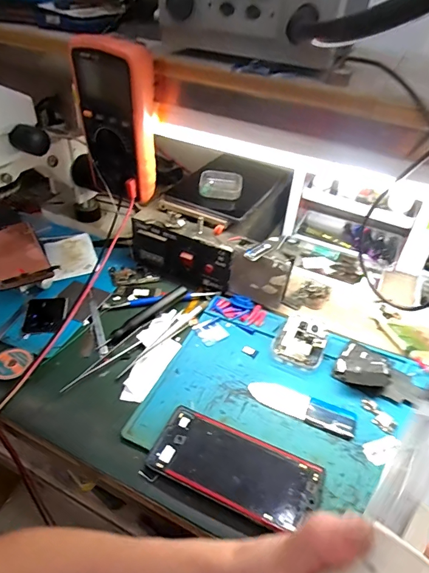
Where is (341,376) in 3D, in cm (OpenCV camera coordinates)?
(15.3, 10.9, 47.3)

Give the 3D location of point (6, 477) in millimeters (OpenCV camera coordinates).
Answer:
(-471, 433, 884)

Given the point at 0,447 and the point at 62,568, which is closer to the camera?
the point at 62,568

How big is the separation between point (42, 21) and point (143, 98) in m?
0.187

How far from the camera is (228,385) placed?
18.16 inches

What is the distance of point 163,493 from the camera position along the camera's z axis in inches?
14.40

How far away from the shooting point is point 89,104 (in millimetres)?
446

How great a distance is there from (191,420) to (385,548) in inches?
10.29

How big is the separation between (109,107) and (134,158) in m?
0.061

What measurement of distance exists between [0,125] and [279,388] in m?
0.433

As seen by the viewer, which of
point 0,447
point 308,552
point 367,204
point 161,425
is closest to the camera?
point 308,552

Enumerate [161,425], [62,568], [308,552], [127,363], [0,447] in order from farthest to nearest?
[0,447] → [127,363] → [161,425] → [62,568] → [308,552]

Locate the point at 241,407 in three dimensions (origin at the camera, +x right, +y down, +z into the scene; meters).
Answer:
(0.030, 0.136, 0.440)

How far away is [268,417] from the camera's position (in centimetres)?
43.3

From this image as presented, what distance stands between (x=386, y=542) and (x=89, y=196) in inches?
23.44

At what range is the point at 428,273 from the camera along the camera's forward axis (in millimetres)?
649

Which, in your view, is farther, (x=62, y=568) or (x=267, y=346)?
(x=267, y=346)

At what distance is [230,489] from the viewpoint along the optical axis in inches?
14.40

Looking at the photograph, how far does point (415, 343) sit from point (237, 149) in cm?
37.8

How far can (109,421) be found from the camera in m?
0.415

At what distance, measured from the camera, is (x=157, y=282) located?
60.3 cm

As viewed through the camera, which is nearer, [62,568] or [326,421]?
[62,568]

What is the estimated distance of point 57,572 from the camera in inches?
11.40
